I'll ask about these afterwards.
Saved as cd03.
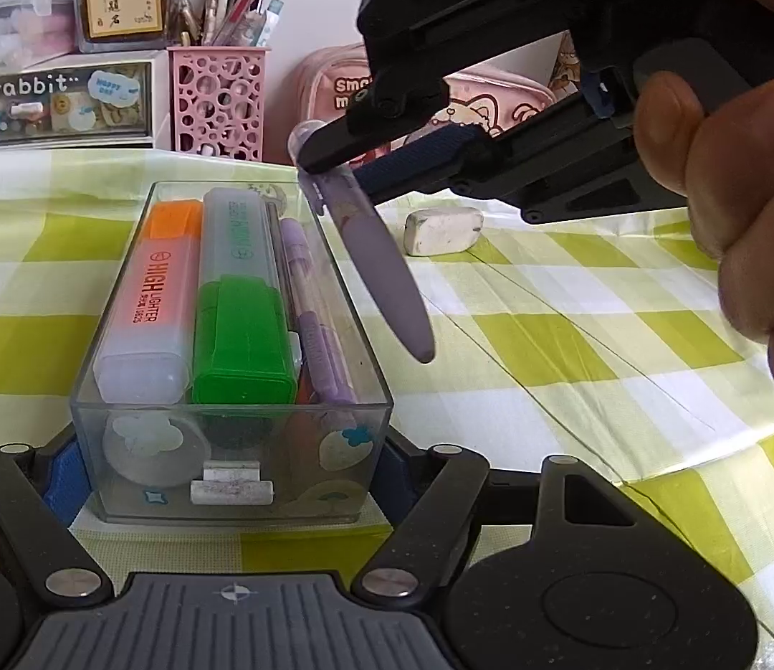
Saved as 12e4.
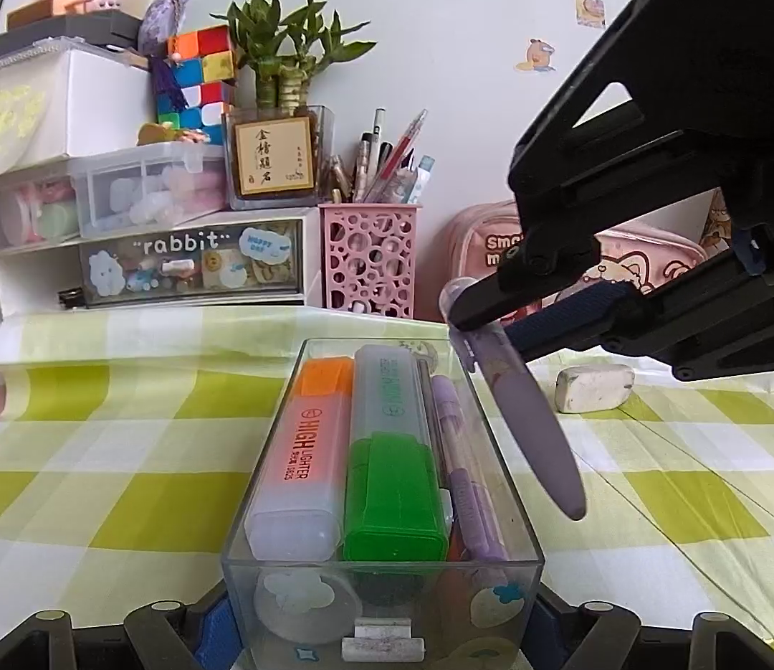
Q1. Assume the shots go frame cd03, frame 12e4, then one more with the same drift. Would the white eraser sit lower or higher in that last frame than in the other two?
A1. lower

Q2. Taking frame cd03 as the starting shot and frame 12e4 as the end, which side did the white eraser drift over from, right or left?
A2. left

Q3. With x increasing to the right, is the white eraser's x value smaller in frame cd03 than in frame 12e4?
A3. yes

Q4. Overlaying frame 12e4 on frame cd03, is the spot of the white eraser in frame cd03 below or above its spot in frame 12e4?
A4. above

